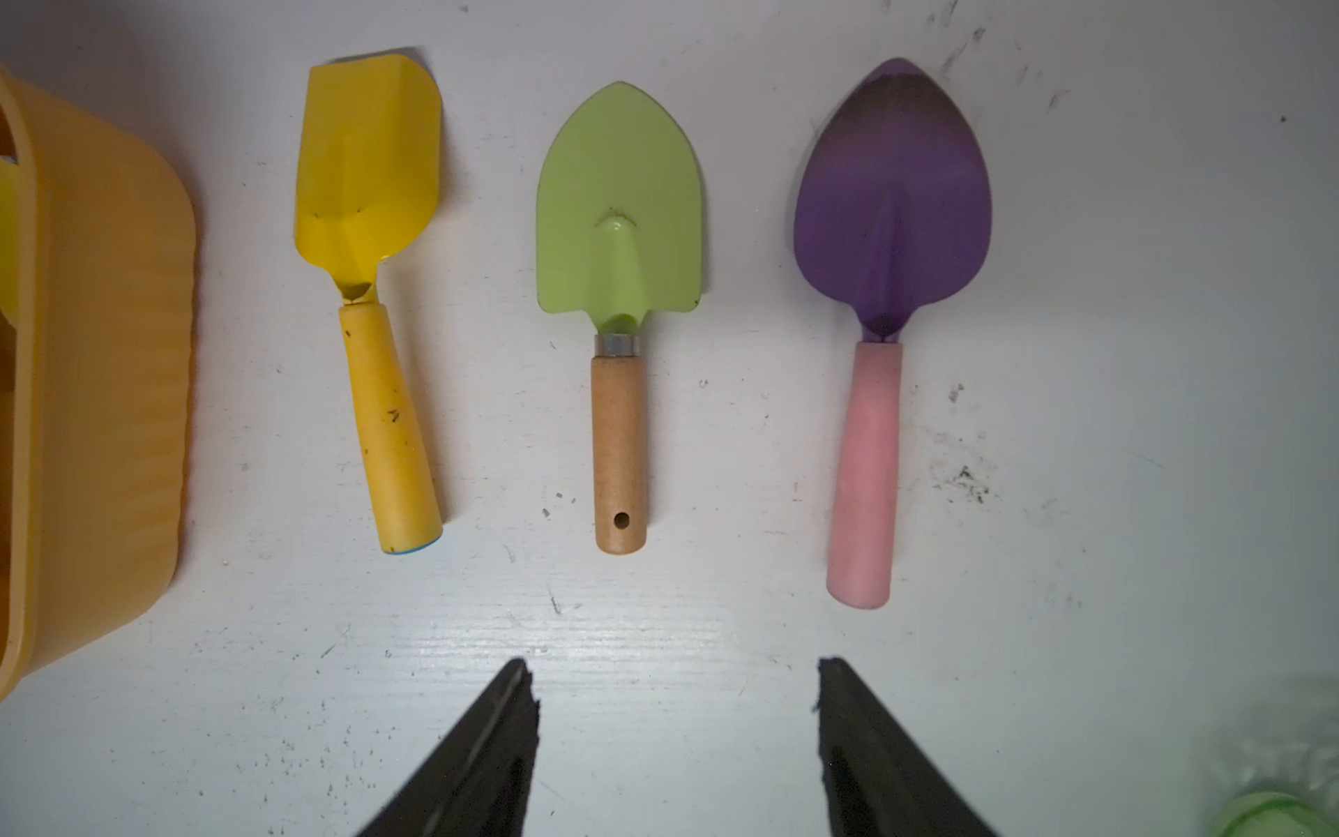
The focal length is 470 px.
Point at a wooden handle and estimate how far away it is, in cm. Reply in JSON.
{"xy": [616, 373], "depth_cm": 19.2}
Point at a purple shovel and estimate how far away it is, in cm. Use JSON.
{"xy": [895, 187], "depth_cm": 18.3}
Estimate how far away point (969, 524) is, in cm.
21.1
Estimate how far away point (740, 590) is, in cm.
22.0
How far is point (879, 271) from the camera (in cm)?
18.2
